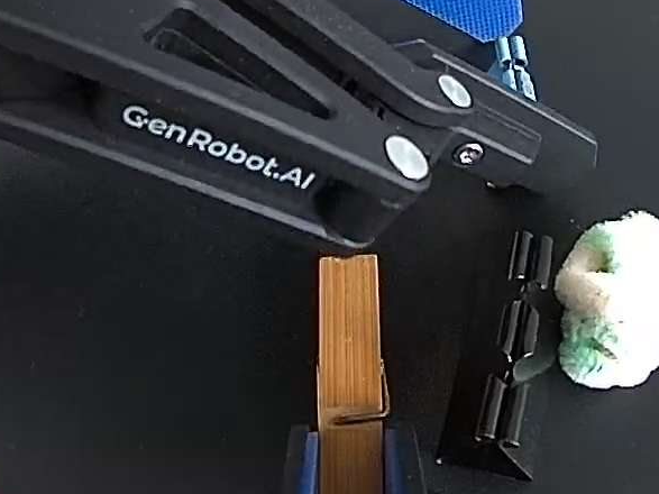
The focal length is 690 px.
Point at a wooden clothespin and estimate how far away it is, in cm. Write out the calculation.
Position in the image: (347, 380)
Opposite edges: (317, 408), (387, 408)
Size in pixels = 387 - 317 = 70 px
Actual size ~ 1.3 cm
Distance from the camera = focal length * actual size / size in pixels = 690 * 1.3 / 70 = 12.8 cm
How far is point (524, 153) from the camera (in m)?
0.128
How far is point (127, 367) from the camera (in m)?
0.145
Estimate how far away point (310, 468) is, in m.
0.107
